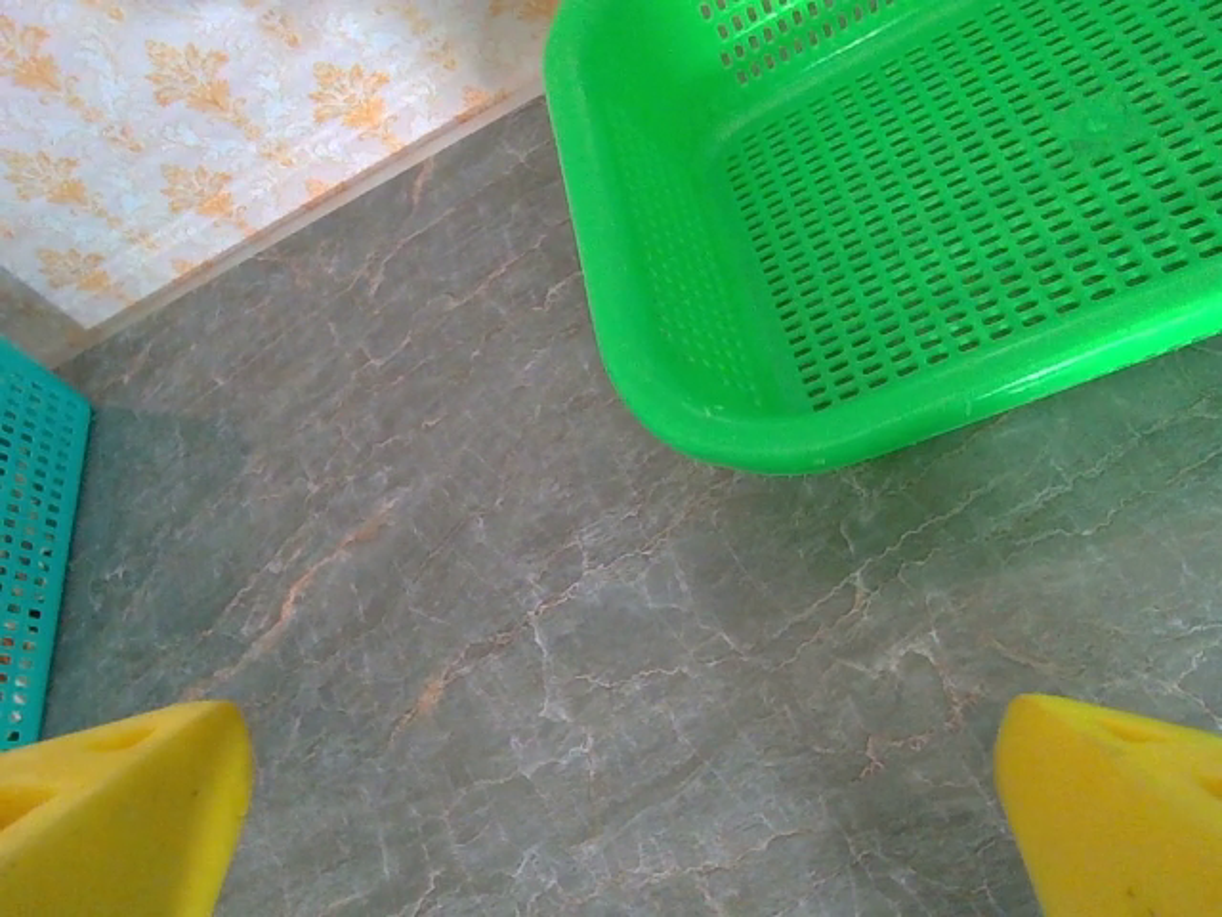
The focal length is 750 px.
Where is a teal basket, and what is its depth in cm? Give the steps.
Location: (44, 415)
Edges: (44, 369), (44, 698)
Apparent span = 698 − 369 = 329 px
Physical span ≈ 22.5 cm
Distance = focal length × physical span / apparent span = 750 × 22.5 / 329 = 51.3 cm
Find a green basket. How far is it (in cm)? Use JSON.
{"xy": [871, 224], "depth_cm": 32.0}
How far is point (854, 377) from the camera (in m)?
0.297
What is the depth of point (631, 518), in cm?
32.5
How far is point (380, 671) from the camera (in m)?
0.356
